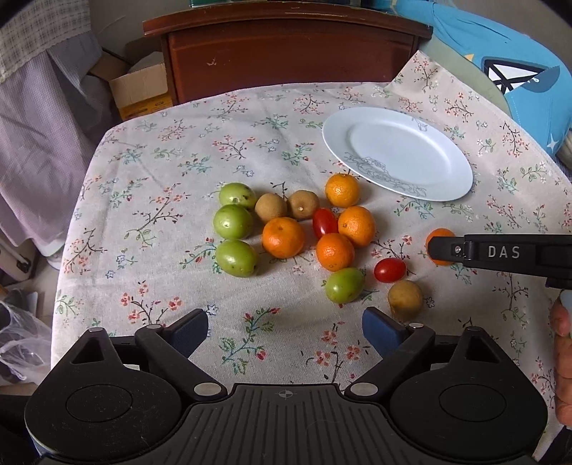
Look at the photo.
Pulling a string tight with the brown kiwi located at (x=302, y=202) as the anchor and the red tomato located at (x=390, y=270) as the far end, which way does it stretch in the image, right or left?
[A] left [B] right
B
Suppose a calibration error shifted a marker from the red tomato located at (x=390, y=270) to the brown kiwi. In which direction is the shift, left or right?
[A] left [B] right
A
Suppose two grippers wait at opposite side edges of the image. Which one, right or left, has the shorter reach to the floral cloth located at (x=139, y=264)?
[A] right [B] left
B
